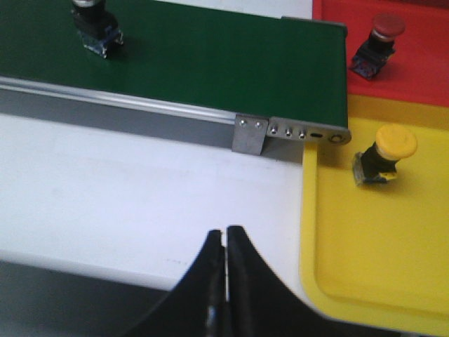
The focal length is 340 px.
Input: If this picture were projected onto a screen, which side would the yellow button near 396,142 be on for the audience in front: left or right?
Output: Right
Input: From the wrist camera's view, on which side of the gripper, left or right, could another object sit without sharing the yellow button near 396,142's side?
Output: Left
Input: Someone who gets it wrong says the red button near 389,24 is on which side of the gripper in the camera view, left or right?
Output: Left
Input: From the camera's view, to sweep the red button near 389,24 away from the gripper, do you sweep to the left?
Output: No
